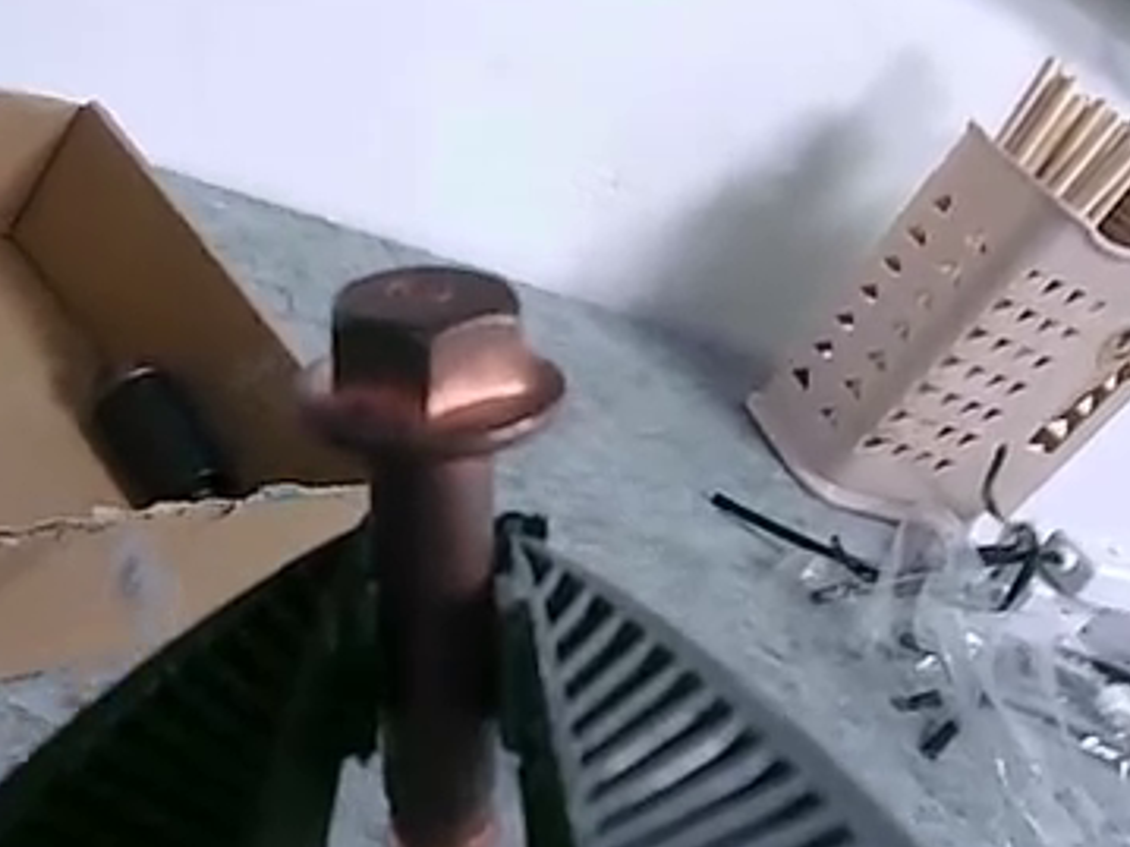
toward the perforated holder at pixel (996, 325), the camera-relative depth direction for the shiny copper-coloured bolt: farther
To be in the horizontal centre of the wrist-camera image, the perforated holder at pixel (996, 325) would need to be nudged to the left.
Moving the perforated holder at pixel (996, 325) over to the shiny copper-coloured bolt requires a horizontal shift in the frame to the left.
